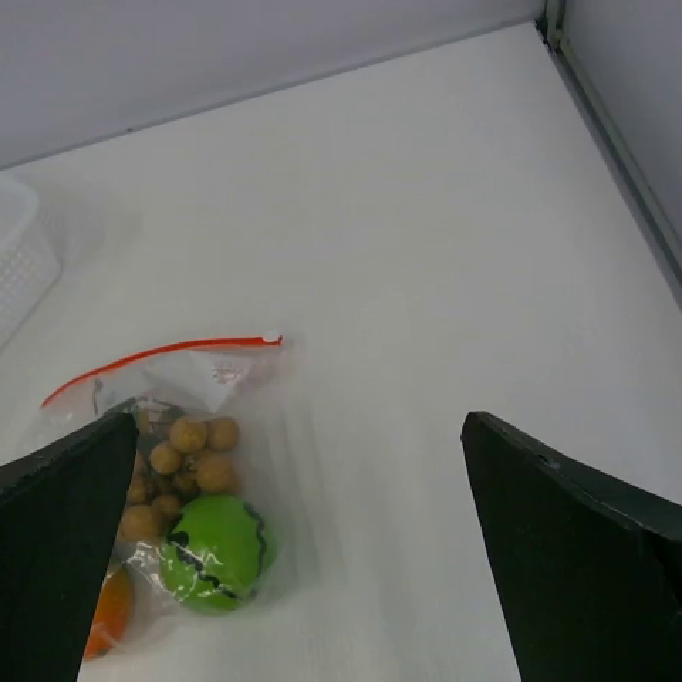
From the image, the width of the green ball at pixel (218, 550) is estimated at 6.9 centimeters.
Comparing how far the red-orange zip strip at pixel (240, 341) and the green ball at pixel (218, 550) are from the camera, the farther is the red-orange zip strip.
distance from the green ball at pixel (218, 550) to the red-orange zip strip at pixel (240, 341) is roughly 21.6 centimeters
